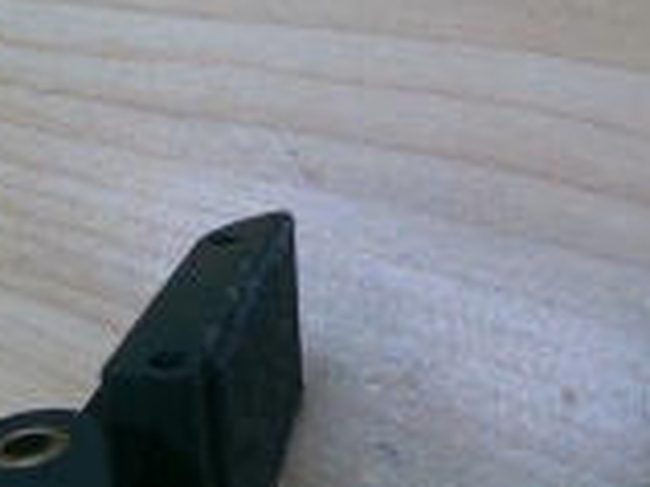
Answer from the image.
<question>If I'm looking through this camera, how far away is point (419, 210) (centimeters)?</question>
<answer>12 cm</answer>
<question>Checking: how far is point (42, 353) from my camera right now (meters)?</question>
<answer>0.12 m</answer>
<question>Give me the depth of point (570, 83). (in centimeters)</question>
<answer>13 cm</answer>
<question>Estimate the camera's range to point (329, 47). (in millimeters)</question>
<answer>140 mm</answer>
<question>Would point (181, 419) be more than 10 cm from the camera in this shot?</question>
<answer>no</answer>
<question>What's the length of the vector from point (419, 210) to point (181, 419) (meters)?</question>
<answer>0.06 m</answer>
